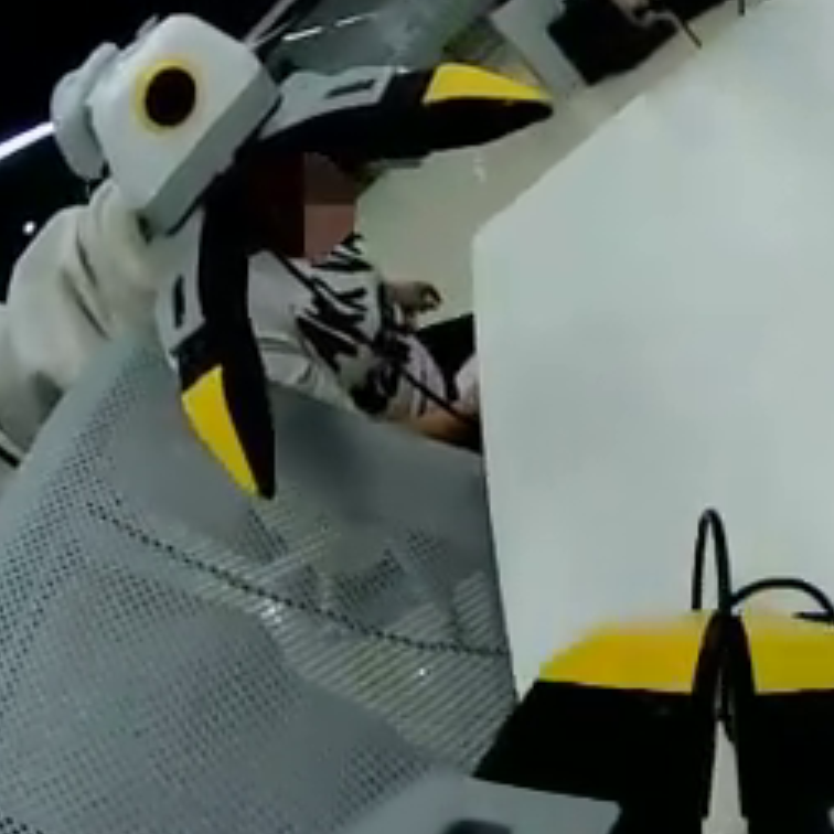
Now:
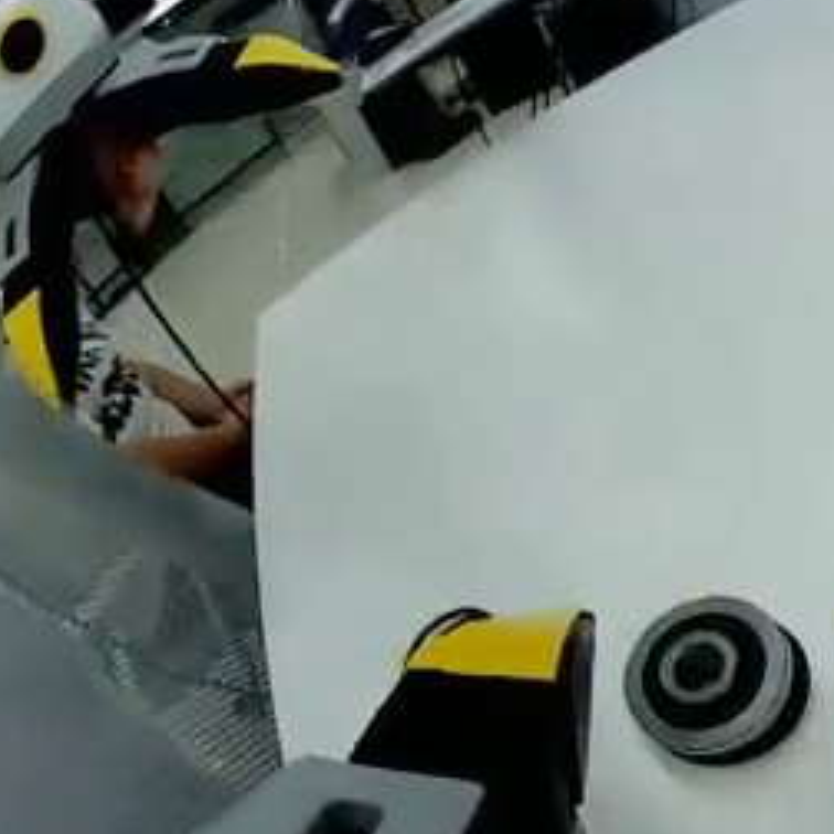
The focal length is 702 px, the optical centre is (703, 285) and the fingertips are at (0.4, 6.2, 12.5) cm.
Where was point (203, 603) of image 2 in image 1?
[420, 559]
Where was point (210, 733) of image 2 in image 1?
[431, 695]
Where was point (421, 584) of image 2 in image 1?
[662, 520]
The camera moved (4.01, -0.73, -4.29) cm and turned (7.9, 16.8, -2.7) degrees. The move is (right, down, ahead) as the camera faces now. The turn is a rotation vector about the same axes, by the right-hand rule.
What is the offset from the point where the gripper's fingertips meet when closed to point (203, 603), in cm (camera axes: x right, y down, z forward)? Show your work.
Match in image 1: (420, 559)
Lens distortion: too large to triangulate
Depth by eye ≈ 23.3 cm
Right of the camera ≈ -22.6 cm
Down from the camera ≈ 14.4 cm
From the fingertips = (right, down, depth) − fingertips = (-22.6, 14.4, 23.3) − (0.4, 6.2, 12.5) = (-23.0, 8.2, 10.8) cm
Between the fingers? no
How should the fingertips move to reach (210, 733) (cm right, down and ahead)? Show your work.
Match in image 1: (431, 695)
Lens distortion: too large to triangulate
Depth by eye ≈ 18.0 cm
Right of the camera ≈ -19.3 cm
Down from the camera ≈ 17.5 cm
From the fingertips = (right, down, depth) − fingertips = (-19.3, 17.5, 18.0) − (0.4, 6.2, 12.5) = (-19.7, 11.3, 5.5) cm
Between the fingers? no
